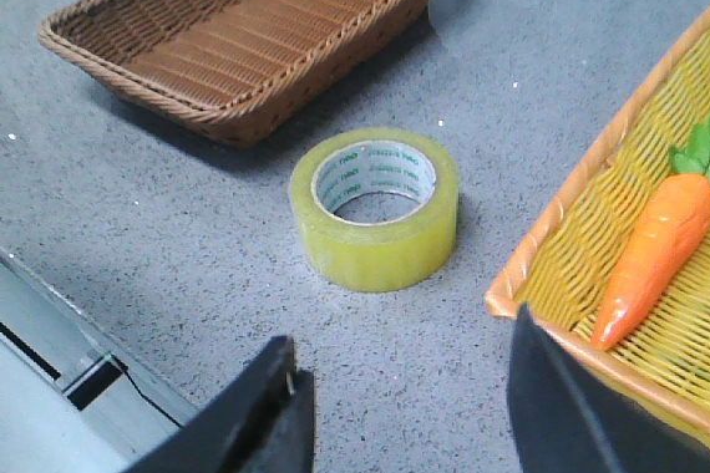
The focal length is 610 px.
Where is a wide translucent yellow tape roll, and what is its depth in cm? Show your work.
Pixel: (364, 257)
Edges: (293, 209), (456, 209)
Size in pixels = 456 - 293 = 163 px
True size ≈ 10.3 cm
Distance = focal length · true size / size in pixels = 610 · 10.3 / 163 = 38.5 cm
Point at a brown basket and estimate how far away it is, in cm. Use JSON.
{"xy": [222, 36], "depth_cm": 60.7}
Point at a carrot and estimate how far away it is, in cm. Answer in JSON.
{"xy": [674, 222], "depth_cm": 37.0}
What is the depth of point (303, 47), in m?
0.583
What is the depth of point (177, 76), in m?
0.562
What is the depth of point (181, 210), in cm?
45.9
